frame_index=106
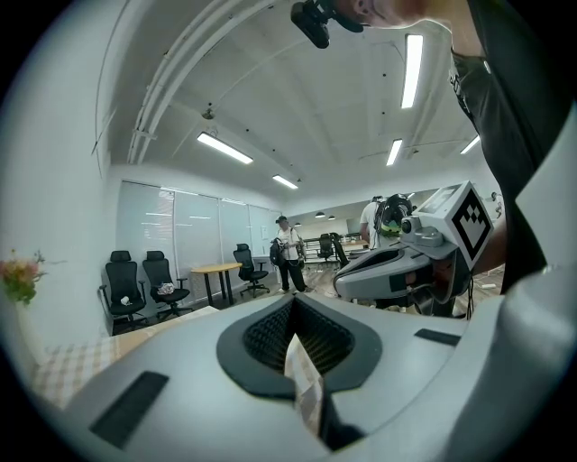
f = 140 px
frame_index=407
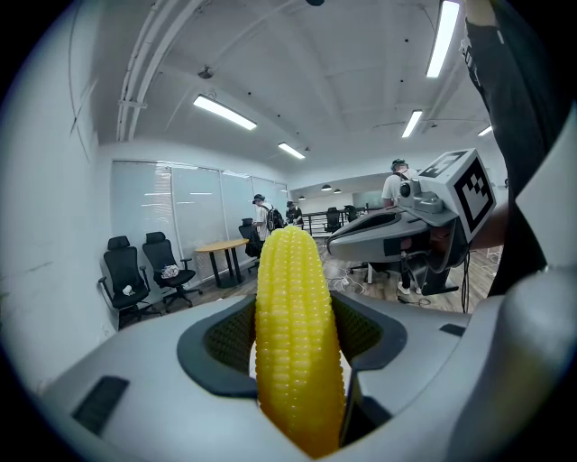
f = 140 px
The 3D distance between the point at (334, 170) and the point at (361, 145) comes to 1.3 metres.
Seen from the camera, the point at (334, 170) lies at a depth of 4.6 metres.
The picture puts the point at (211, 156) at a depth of 2.6 metres.
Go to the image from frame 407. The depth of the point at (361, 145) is 3.9 metres.
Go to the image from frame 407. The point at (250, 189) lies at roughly 3.6 metres from the camera.
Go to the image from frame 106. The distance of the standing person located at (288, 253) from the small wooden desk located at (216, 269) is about 1.4 metres.
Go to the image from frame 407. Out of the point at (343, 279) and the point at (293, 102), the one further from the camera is the point at (293, 102).
